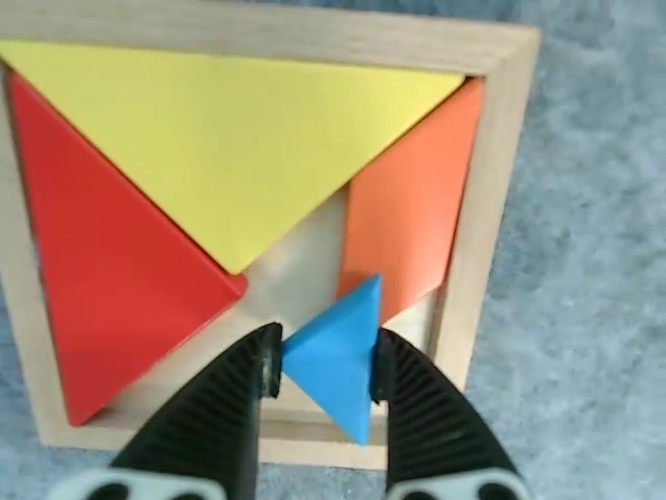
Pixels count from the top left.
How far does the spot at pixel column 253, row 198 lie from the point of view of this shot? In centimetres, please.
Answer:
10.6
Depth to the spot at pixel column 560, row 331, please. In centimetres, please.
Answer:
12.8
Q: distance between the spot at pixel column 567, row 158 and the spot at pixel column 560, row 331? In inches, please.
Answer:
1.9
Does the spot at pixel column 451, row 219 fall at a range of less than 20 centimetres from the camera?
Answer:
yep
